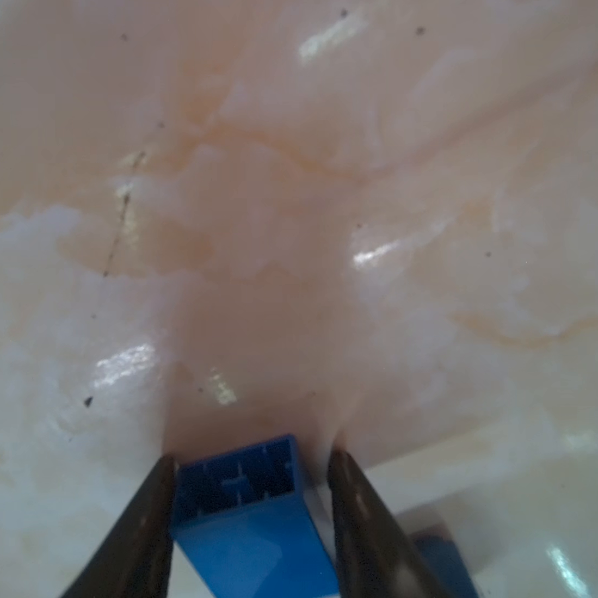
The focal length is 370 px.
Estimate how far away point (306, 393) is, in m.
0.09
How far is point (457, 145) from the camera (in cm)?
6.4
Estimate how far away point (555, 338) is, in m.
0.08
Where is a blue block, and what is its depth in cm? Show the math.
Location: (245, 535)
Edge pixels: (182, 550), (309, 515)
Span in the image = √((309 - 182)² + (550 - 515)²) = 132 px
Actual span ≈ 3.1 cm
Distance = focal length × actual span / span in the image = 370 × 3.1 / 132 = 8.7 cm
